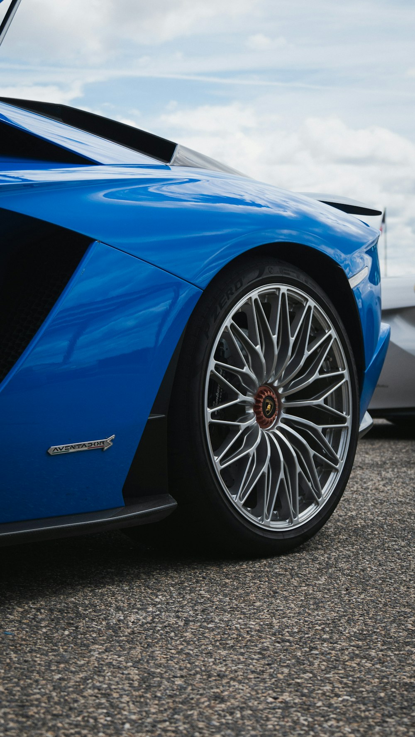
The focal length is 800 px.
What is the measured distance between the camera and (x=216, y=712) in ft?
4.76

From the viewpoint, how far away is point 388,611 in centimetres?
201

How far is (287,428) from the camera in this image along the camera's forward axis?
8.25 ft

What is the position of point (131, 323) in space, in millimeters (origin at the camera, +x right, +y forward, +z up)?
(-194, 2031, 114)

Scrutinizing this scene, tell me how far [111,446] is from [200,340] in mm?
399

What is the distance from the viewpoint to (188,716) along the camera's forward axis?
1.43 metres

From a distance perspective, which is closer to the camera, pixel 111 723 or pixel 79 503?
pixel 111 723

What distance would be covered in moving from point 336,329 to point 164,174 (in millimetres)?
793

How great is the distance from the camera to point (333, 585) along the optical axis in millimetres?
2217

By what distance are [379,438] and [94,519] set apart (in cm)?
392

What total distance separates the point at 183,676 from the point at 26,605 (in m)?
0.58

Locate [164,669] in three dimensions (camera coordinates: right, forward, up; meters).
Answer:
(-0.09, 1.64, -0.62)

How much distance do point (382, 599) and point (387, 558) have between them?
41 centimetres

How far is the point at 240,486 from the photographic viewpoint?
237 centimetres

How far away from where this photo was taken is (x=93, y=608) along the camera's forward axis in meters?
2.00

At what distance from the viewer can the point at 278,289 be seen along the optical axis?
2480 mm

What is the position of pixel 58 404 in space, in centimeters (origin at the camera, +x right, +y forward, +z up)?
(-36, 192, -9)

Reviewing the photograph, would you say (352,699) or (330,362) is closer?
(352,699)

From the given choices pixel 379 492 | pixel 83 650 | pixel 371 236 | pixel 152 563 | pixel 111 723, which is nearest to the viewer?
pixel 111 723

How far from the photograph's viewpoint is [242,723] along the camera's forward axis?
1412 millimetres

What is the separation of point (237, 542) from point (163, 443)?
416 mm

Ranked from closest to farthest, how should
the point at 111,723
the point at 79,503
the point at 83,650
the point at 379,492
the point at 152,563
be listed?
the point at 111,723 → the point at 83,650 → the point at 79,503 → the point at 152,563 → the point at 379,492

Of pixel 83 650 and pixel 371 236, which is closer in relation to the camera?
pixel 83 650
